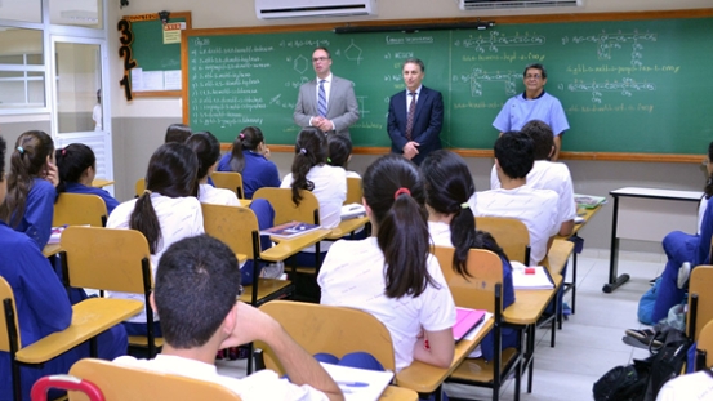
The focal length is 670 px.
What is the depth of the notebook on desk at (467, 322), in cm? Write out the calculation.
Endpoints: (457, 307), (457, 341)
Real size ≈ 11.2 cm
Size in the image = 341 - 307 = 34 px
Depth = focal length · real size / size in the image = 670 · 11.2 / 34 = 220.7 cm
